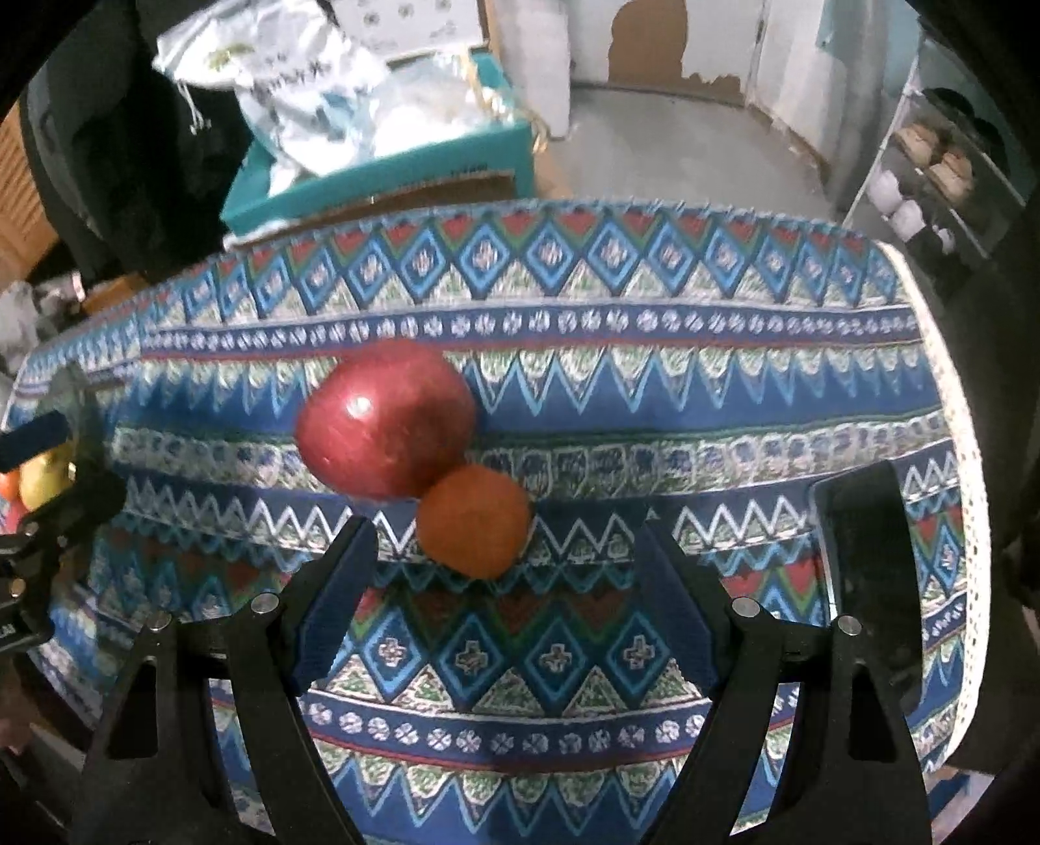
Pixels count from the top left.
**How wide is the small orange where the fingers would close on it? (in centimetres) Digits only.**
4

**camera to the small orange distance pls
(in centimetres) Digits only.**
14

**Which is at less depth: the red apple or the patterned tablecloth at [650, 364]?**
red apple

